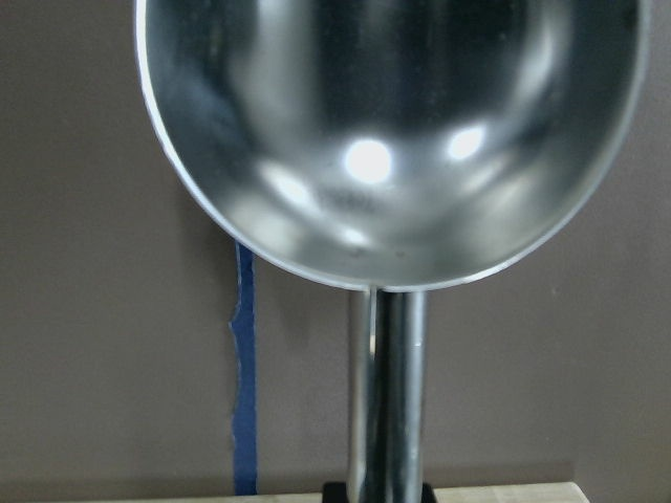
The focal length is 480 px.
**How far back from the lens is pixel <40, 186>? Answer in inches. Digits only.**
6.5

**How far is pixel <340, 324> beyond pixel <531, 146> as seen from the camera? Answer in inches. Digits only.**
2.4

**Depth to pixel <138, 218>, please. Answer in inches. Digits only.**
6.7

